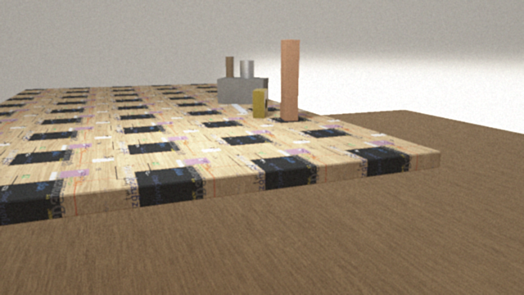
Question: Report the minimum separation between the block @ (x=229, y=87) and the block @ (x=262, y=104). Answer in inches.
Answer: 7 inches

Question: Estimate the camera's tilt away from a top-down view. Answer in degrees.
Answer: 76°

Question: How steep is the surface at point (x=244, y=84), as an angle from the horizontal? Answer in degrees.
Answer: 90°

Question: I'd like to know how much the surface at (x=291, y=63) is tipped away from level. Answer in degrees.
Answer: 90°

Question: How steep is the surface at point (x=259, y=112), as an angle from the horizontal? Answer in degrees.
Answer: 90°

